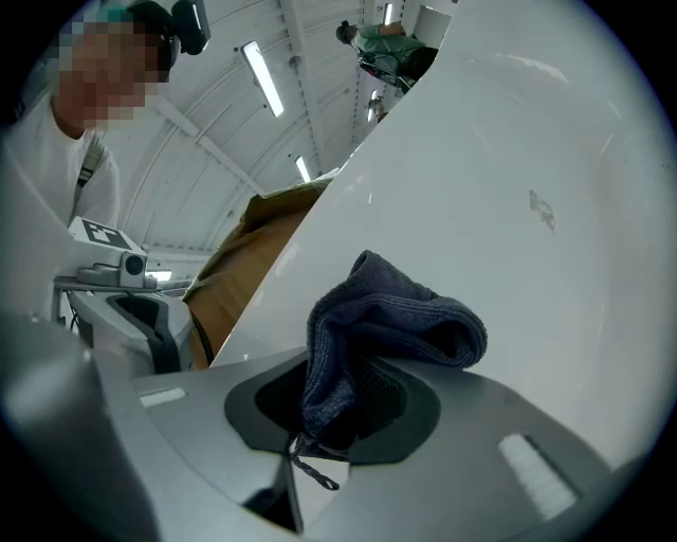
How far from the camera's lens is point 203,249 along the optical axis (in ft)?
8.836

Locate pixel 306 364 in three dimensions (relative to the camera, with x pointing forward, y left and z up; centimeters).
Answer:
(8.1, 1.8, -5.3)

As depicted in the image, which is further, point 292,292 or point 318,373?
point 292,292

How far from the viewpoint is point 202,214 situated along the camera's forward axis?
2.198m

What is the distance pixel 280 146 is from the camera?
104.50 inches

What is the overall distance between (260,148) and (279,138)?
0.471m

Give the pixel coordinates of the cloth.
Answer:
[387,317]

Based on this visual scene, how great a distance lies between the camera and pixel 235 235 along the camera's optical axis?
21.7 centimetres

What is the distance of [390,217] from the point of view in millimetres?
141

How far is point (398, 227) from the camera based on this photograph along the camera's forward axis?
140 millimetres

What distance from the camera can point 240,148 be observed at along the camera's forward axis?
1.976 meters

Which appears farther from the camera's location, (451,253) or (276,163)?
(276,163)

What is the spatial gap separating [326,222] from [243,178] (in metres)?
3.264

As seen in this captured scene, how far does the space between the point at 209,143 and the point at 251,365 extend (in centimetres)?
273.3

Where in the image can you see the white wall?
(550, 192)

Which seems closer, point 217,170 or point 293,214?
point 293,214

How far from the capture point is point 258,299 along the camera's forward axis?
13.0 cm

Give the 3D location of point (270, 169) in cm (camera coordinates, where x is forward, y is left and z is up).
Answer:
(290.5, 143.9, 210.9)

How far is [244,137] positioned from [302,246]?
3.062 metres
